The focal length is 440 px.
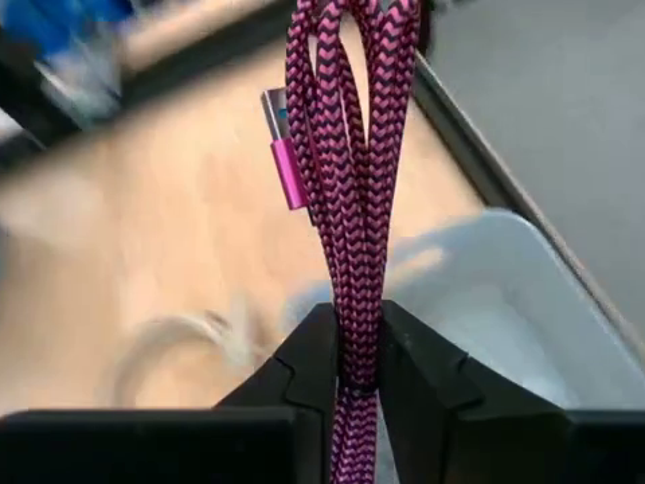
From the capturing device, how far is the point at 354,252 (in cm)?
8.9

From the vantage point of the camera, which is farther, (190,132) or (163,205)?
(190,132)

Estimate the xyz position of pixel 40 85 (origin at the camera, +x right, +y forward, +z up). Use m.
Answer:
(-0.305, 0.458, 0.169)

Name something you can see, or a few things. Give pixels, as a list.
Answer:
- bundled pink cable (351,148)

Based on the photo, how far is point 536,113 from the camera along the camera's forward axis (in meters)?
1.396

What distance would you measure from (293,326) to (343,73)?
16.8cm

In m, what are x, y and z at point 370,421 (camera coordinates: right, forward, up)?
(0.010, 0.096, -0.040)

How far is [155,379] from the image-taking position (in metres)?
0.326

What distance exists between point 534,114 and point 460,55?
39.0cm

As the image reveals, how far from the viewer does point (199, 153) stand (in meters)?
0.439

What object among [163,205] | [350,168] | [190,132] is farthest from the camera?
[190,132]

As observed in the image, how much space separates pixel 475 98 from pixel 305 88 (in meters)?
1.565

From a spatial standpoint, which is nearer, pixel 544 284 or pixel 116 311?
pixel 544 284

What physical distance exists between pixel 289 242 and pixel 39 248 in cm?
27.8

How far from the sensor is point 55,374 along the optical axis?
13.94 inches

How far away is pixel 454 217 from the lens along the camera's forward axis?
32.3cm

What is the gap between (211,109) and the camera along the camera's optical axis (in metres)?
0.470

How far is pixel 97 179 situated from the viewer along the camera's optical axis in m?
0.466
